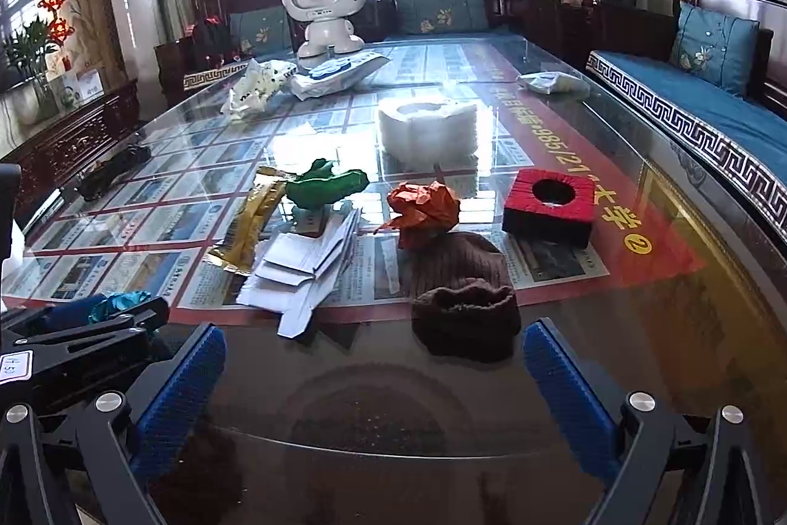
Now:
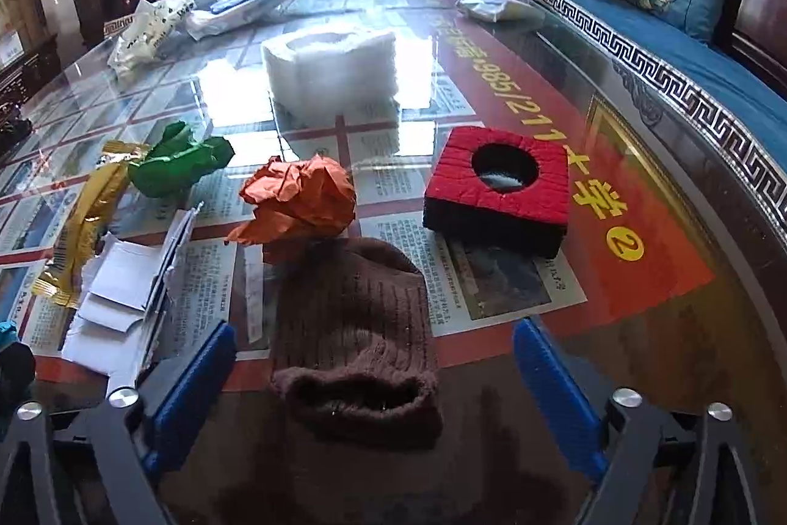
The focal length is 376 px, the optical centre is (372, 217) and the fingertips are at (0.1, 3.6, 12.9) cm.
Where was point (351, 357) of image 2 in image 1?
[467, 286]
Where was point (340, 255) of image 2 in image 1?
[453, 239]
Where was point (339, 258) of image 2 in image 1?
[452, 240]
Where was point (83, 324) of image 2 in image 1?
[259, 281]
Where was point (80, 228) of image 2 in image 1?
[250, 220]
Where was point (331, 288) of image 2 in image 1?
[449, 255]
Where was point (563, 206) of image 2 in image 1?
[591, 213]
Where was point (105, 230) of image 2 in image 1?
[264, 227]
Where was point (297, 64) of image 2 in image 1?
[410, 125]
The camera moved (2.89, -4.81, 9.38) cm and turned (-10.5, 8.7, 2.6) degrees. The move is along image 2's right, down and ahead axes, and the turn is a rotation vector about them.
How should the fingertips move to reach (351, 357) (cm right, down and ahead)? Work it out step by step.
In image 1: (467, 286)
Lens distortion: small
Corrected for the turn = (467, 286) rotated by (10.5, -8.7, -2.6) degrees = (408, 212)
Disparity in y = 212 - 357 = -145 px
Pixels from centre = 212 - 217 = -5 px
Depth = (focal length * move down - pixels from centre * move ahead) / disparity = (376 * (-4.81) - (-5) * 9.38) / (-145) = (-1808.56 - (-46.9)) / (-145) = -1761.66 / (-145) = 12.1 cm
Right of the camera: about -0.7 cm
Down from the camera: about 4.8 cm
Offset = (right, down, depth) - fingertips = (-0.7, 4.8, 12.1) - (0.1, 3.6, 12.9) = (-0.8, 1.2, -0.8) cm
Between the fingers? yes
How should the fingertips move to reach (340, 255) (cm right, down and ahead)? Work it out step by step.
In image 1: (453, 239)
Lens distortion: small
Corrected for the turn = (453, 239) rotated by (10.5, -8.7, -2.6) degrees = (394, 168)
Disparity in y = 168 - 255 = -87 px
Pixels from centre = 168 - 217 = -49 px
Depth = (focal length * move down - pixels from centre * move ahead) / disparity = (376 * (-4.81) - (-49) * 9.38) / (-87) = (-1808.56 - (-459.62)) / (-87) = -1348.94 / (-87) = 15.5 cm
Right of the camera = (x - centre x) * depth / focal length = (340 - 372) * 15.5 / 376 = -1.3 cm
Down from the camera = (y - centre y) * depth / focal length = (255 - 217) * 15.5 / 376 = 1.6 cm
Offset = (right, down, depth) - fingertips = (-1.3, 1.6, 15.5) - (0.1, 3.6, 12.9) = (-1.4, -2.0, 2.6) cm
Between the fingers? no
